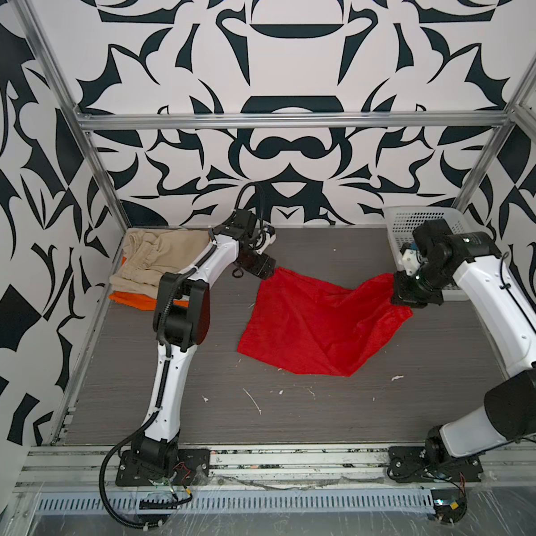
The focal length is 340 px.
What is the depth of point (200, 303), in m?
0.62
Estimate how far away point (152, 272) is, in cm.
102.5
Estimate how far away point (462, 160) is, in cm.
107.7
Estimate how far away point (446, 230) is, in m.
0.64
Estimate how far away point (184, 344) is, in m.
0.64
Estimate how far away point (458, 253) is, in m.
0.54
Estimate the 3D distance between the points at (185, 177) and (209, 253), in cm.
52.7
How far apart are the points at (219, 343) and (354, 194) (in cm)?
68.5
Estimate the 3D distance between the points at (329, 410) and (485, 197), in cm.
83.3
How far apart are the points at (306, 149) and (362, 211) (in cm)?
33.6
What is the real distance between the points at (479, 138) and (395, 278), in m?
0.62
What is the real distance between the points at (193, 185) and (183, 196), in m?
0.07
